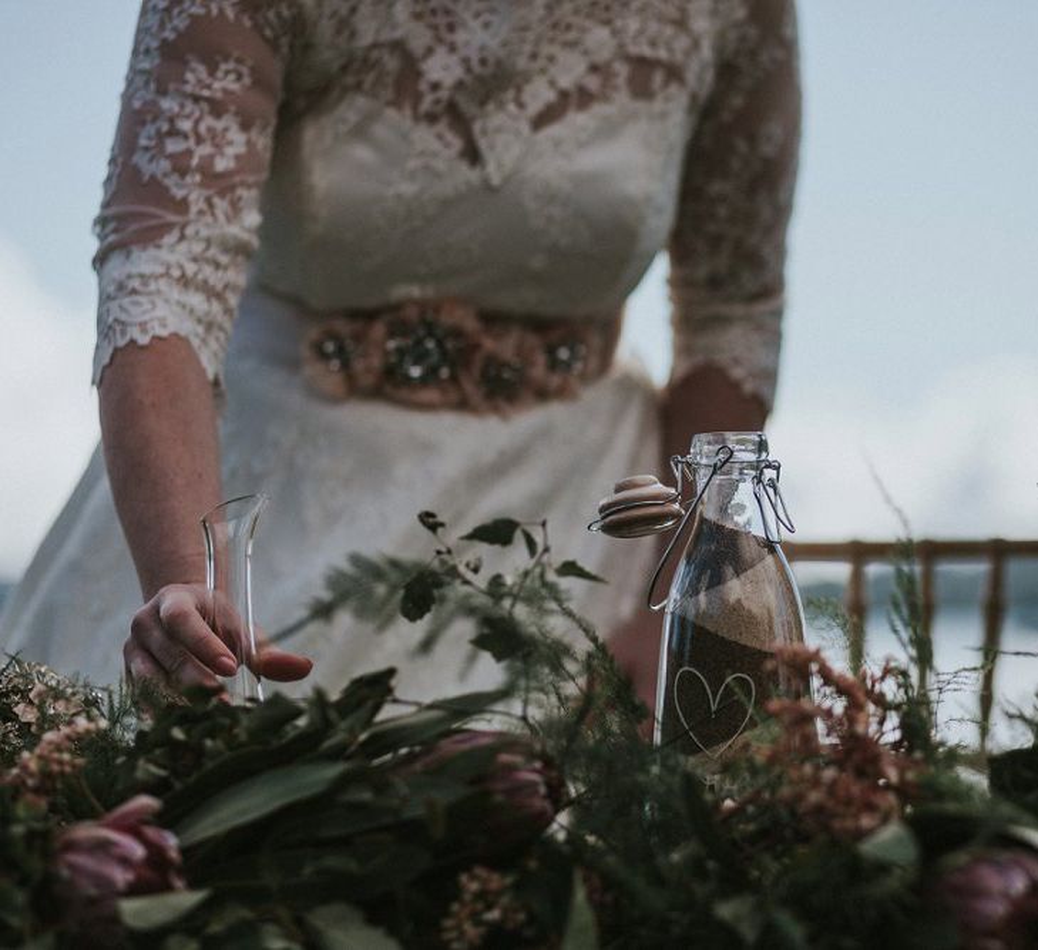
(1) Is the surface at x=299, y=376 further away from the camera than the clear glass vessel located at x=726, y=603? Reply YES or NO.
Solution: YES
(2) Find the depth of the beaded belt located at x=454, y=355.
Solution: Looking through the camera, the beaded belt located at x=454, y=355 is about 1.81 meters away.
(3) I need to know which is nearer the camera, the surface at x=420, y=163 or the surface at x=681, y=613.
Solution: Measured from the camera, the closer of the surface at x=420, y=163 and the surface at x=681, y=613 is the surface at x=681, y=613.
(4) For this image, determine the depth of the metal wire bottle clasp located at x=689, y=507.
Solution: The metal wire bottle clasp located at x=689, y=507 lies at roughly 1.00 meters from the camera.
(5) Looking at this photo, what's the depth of the surface at x=556, y=282?
Solution: The z-distance from the camera to the surface at x=556, y=282 is 1.80 meters.
